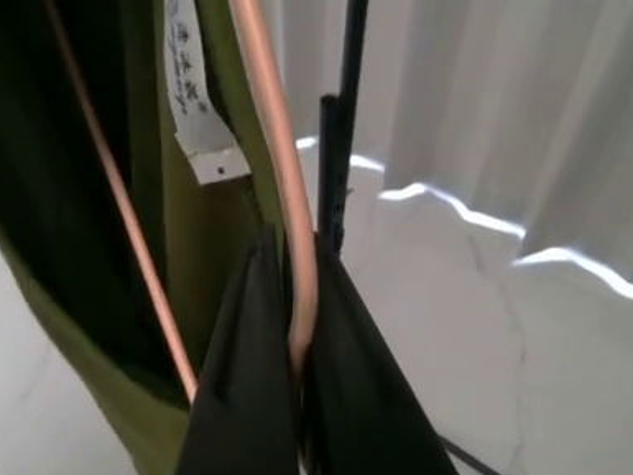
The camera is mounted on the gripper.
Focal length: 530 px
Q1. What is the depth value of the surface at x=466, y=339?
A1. Approximately 1.31 m

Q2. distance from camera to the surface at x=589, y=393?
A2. Approximately 1.23 m

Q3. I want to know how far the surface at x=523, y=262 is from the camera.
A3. Approximately 1.47 m

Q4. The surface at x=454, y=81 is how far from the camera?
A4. Approximately 1.40 m

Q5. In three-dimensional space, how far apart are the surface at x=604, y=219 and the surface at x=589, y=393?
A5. Approximately 0.42 m

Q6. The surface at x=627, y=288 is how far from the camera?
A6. Approximately 1.41 m

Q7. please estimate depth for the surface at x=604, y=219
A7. Approximately 1.38 m

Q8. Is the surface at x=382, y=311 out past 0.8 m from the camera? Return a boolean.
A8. True

